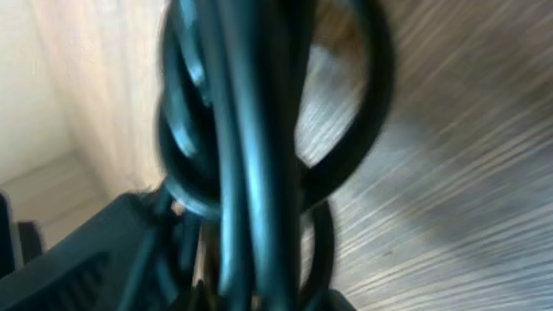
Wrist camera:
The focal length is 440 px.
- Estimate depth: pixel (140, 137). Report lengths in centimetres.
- around 41.8 cm
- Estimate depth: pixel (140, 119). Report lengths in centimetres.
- around 38.8 cm
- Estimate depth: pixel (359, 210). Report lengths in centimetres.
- around 19.3 cm
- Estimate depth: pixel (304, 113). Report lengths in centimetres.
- around 19.0 cm
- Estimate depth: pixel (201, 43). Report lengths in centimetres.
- around 6.6 cm
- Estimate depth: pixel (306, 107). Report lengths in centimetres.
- around 18.6 cm
